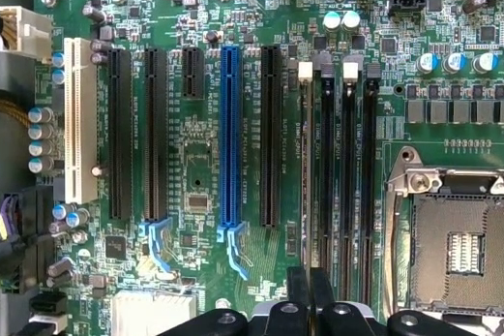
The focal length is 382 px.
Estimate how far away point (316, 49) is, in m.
0.19
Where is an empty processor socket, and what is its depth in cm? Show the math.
Location: (465, 239)
Edge pixels: (462, 311), (468, 196)
Apparent size = √((468 - 462)² + (311 - 196)²) = 115 px
Actual size ≈ 5.7 cm
Distance = focal length × actual size / apparent size = 382 × 5.7 / 115 = 18.9 cm
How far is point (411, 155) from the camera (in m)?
0.19
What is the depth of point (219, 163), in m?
0.20
